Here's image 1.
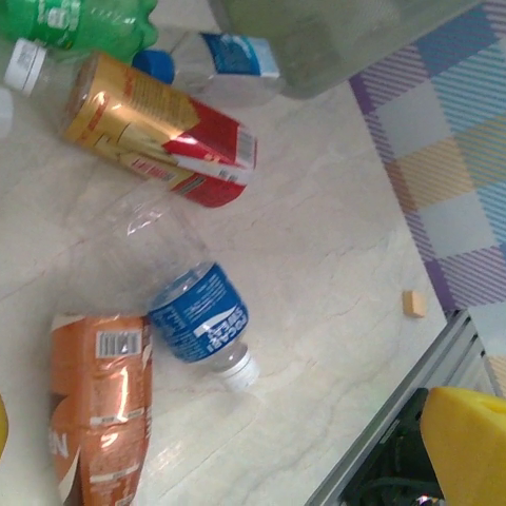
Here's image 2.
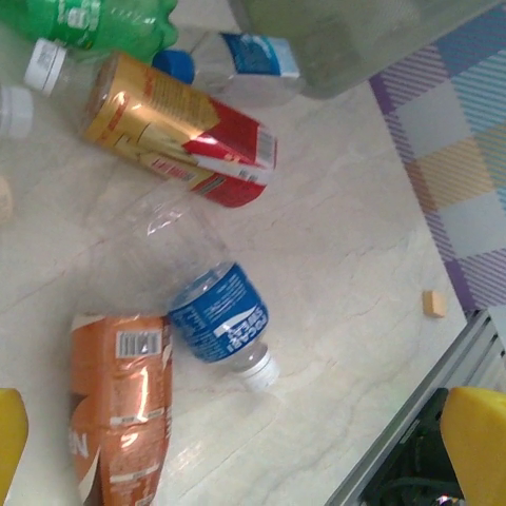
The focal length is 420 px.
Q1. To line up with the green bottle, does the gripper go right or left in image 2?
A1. left

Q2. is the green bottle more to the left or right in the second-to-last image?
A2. left

